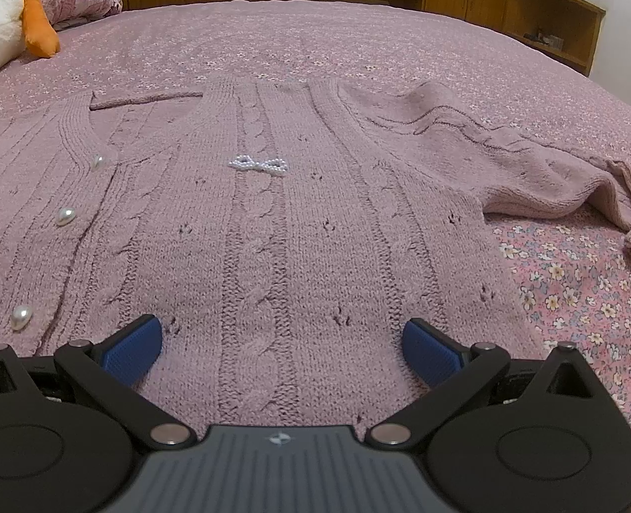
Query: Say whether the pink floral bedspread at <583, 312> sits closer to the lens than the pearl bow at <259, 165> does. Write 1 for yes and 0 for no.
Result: 1
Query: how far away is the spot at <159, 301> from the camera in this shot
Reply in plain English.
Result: Somewhere near 14.3 cm.
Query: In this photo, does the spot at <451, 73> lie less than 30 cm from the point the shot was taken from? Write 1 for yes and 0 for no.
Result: 0
